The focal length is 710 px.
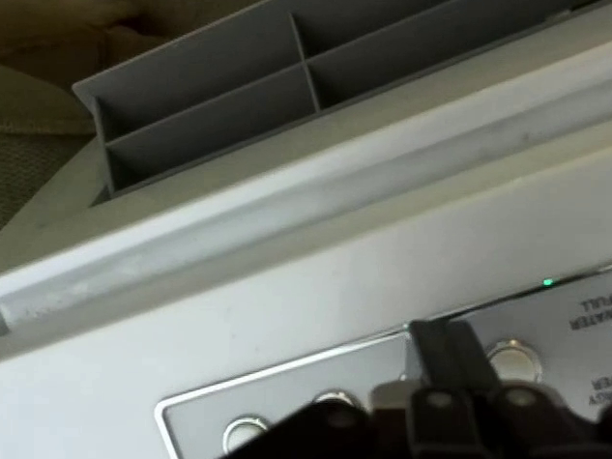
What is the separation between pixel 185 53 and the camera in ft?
0.854

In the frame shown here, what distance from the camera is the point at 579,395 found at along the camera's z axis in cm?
18.0

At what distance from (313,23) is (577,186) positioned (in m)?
0.117

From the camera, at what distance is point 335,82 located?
0.805 feet

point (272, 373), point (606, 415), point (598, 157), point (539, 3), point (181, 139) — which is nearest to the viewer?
point (606, 415)

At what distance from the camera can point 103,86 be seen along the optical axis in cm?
26.9

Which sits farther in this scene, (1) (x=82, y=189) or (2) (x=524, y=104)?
(1) (x=82, y=189)

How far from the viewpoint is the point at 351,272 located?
188mm

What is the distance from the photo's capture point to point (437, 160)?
0.190 metres

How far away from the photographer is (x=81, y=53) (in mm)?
803

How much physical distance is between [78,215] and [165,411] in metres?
0.075

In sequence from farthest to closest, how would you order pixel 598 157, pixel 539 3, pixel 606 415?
pixel 539 3 > pixel 598 157 > pixel 606 415

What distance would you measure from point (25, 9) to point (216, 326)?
0.663 m

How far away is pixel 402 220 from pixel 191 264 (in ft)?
0.211

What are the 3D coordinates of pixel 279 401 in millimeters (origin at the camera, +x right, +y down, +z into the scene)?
(-7, 49, 197)

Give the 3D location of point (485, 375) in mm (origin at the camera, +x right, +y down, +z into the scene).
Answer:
(35, 29, 137)

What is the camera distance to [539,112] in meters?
0.183

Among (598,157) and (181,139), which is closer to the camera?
(598,157)

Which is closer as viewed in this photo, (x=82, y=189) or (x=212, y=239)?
(x=212, y=239)

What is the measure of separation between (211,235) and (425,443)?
11.2 centimetres

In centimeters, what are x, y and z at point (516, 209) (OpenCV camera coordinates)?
(5.3, -0.5, 17.7)

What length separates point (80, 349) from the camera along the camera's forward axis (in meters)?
0.208
